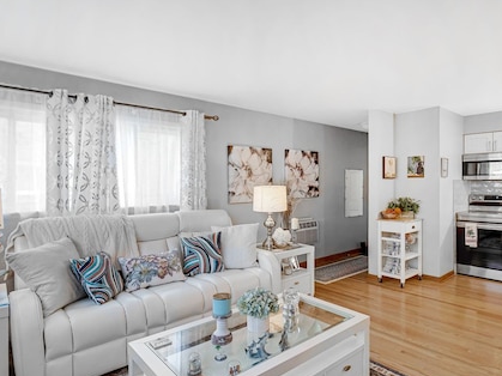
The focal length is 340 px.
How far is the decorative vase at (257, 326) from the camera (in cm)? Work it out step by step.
Edges: (246, 326), (269, 326)
True span: about 13.1 cm
Span in the image = 269 - 246 = 23 px
Distance from the camera = focal length * true span / span in the image = 340 * 13.1 / 23 = 193.7 cm
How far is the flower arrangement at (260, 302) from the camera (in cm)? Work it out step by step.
Edges: (237, 303), (279, 303)
True span: about 24.8 cm
Span in the image = 279 - 237 = 42 px
Distance from the camera = focal length * true span / span in the image = 340 * 24.8 / 42 = 200.8 cm
